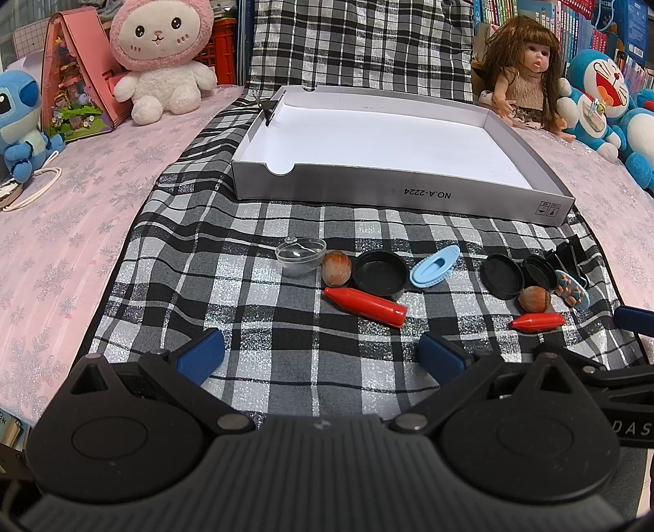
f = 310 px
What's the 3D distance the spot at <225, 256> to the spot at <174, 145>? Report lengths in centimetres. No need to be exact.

About 22 cm apart.

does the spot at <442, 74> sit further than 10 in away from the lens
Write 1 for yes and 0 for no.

1

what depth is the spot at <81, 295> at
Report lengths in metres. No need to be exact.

0.16 m.

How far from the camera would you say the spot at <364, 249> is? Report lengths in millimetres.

That's 199 mm.

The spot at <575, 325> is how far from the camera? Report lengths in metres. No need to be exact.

0.16 m from the camera.

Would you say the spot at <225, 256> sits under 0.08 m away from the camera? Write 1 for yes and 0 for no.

0

